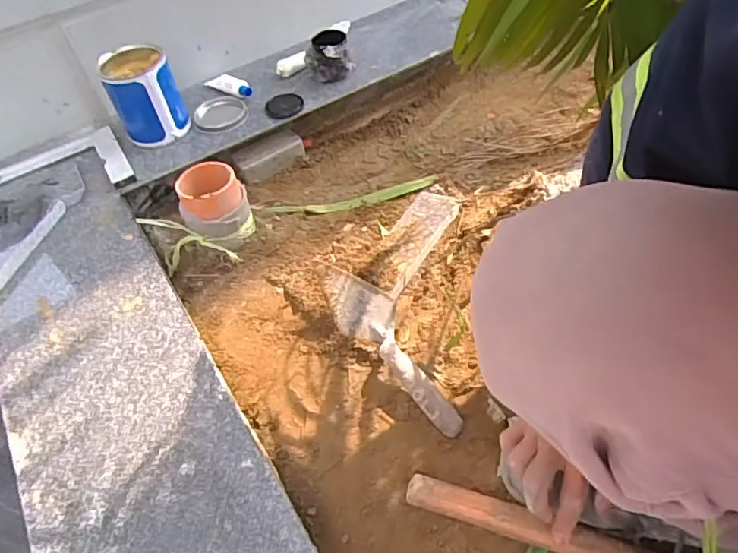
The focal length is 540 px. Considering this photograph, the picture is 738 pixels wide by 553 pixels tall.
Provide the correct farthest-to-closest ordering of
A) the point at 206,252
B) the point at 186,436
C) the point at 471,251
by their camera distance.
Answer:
the point at 206,252 > the point at 471,251 > the point at 186,436

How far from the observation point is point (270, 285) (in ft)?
2.55

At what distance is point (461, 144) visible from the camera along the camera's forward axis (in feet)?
3.19

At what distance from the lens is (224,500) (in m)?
0.49

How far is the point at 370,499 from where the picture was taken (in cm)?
57.4

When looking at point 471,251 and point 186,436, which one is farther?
point 471,251

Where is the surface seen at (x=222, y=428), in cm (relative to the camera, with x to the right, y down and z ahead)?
(-14.7, 15.4, 54.1)

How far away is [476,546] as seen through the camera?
0.53 m

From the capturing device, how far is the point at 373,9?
1155 mm

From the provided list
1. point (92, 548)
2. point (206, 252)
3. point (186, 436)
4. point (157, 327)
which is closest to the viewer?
point (92, 548)

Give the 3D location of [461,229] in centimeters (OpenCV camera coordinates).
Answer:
(13.4, -6.9, 77.6)

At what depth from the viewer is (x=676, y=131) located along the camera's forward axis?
0.818 ft

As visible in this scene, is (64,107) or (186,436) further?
(64,107)

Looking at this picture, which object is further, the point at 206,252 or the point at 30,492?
the point at 206,252

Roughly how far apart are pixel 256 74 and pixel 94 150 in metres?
0.31

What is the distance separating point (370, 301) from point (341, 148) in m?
0.40

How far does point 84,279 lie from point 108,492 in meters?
0.30

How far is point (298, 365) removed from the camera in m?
0.70

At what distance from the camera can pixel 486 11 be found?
0.34 m

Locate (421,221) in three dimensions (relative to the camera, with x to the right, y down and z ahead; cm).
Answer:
(7.9, -8.2, 80.0)

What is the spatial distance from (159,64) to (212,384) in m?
0.51

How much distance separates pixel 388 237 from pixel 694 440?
0.62 metres

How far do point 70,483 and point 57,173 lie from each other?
1.684 feet
